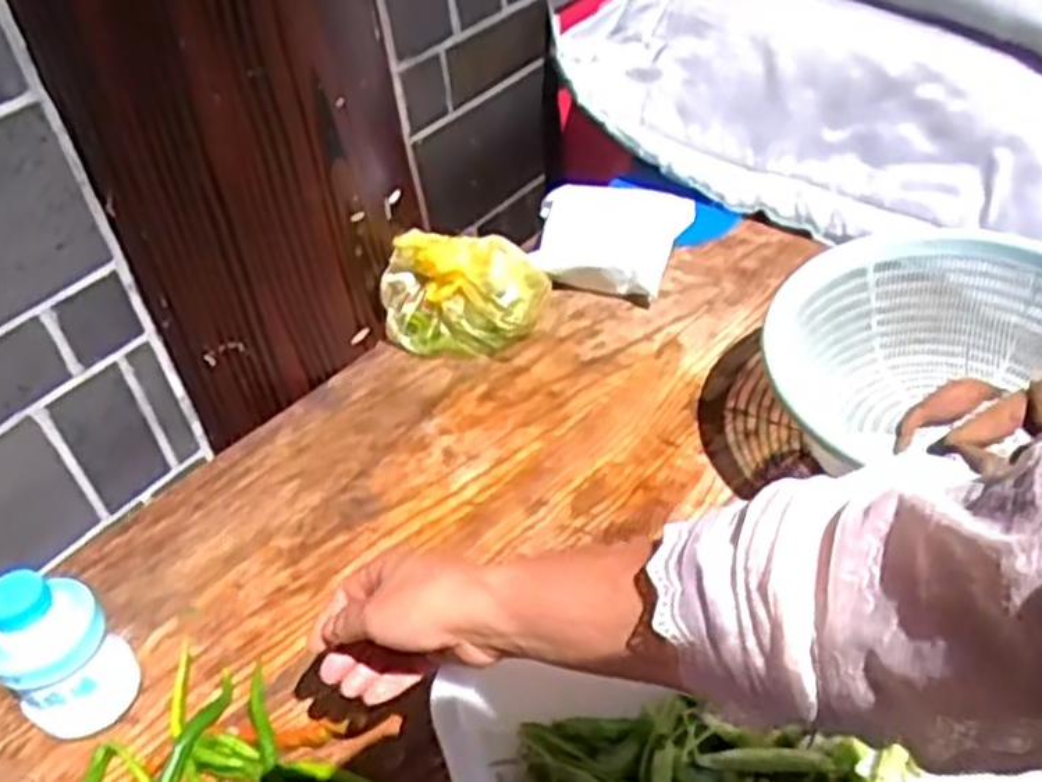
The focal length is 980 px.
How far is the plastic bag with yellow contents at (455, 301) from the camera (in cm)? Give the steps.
Endpoints: (379, 288), (551, 288)
Real span ≈ 18.2 cm
Apparent span = 551 - 379 = 172 px
Depth = focal length × real span / apparent span = 980 × 18.2 / 172 = 103.7 cm
